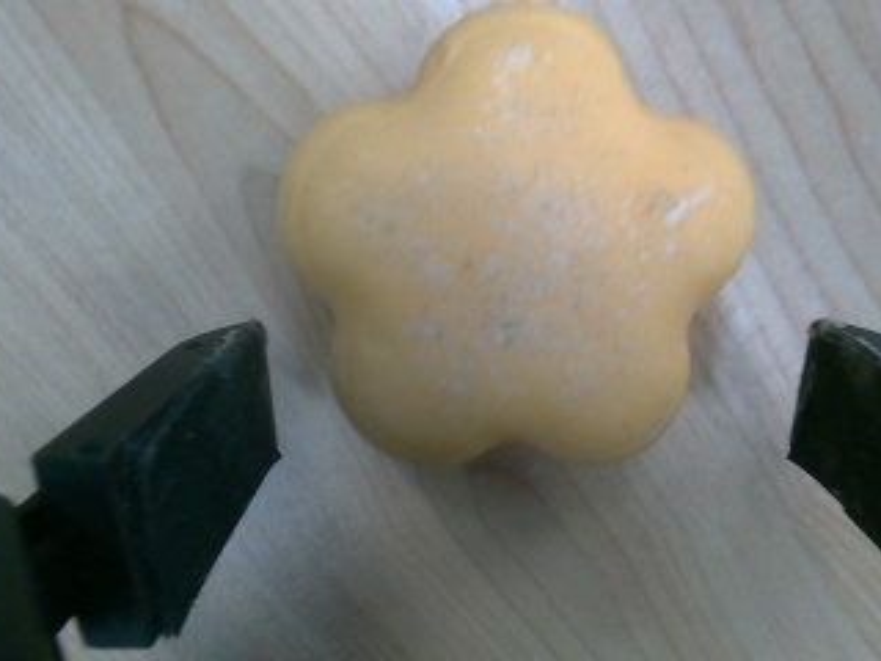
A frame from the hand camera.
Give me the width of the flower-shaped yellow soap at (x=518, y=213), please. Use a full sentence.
To grasp the flower-shaped yellow soap at (x=518, y=213), the gripper must open about 6 centimeters.
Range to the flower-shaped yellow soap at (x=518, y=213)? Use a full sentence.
The camera's distance to the flower-shaped yellow soap at (x=518, y=213) comes out to 7 centimeters.
